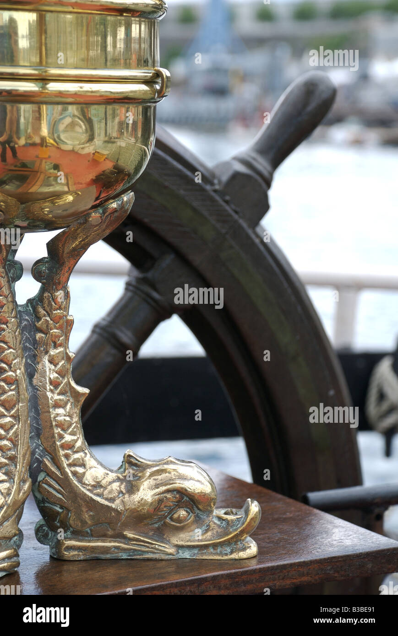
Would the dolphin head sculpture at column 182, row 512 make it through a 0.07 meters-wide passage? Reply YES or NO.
NO
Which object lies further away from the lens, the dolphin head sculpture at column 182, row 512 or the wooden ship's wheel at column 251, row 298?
The wooden ship's wheel
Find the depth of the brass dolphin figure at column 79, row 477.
Roughly 1.29 meters
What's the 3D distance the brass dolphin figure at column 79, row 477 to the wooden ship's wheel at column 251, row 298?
Roughly 0.48 meters
